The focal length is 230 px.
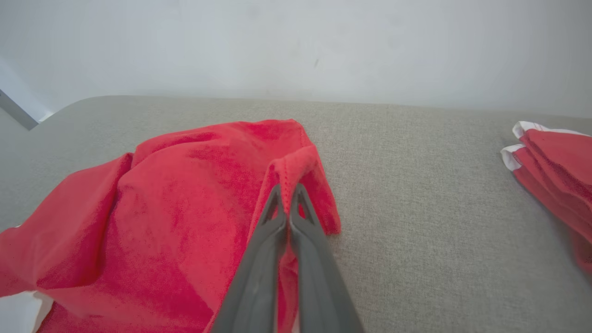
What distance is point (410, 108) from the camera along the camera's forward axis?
1.059 feet

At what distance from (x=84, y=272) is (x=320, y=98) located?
1.530 ft

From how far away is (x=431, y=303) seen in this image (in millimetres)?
156

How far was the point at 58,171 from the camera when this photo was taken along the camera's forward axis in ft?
1.026

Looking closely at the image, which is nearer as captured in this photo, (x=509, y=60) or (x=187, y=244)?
(x=187, y=244)

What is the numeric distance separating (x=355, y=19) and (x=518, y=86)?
29.7cm

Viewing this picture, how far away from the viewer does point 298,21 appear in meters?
0.396

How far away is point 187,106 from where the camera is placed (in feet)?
1.295

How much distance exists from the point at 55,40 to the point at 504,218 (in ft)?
3.314

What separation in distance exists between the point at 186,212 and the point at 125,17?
585 mm

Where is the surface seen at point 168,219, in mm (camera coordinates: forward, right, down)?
(161, -93, 26)

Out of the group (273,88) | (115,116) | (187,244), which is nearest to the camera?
(187,244)

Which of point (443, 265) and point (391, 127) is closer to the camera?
point (443, 265)

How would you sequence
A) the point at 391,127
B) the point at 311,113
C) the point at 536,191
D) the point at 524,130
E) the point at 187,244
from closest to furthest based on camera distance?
1. the point at 187,244
2. the point at 536,191
3. the point at 524,130
4. the point at 391,127
5. the point at 311,113

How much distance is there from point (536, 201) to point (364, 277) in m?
0.170

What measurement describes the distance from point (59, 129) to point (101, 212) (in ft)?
1.347

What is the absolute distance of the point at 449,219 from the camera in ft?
0.630

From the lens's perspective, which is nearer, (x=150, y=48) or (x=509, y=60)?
(x=509, y=60)

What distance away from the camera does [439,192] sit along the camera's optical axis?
21.0 cm

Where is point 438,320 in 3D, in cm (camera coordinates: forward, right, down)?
(14.9, 9.5, 9.3)

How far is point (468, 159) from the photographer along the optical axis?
23.3 cm

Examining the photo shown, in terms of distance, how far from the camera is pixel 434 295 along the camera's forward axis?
0.520 ft

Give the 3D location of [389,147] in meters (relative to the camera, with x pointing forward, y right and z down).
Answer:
(0.258, 0.105, -0.042)
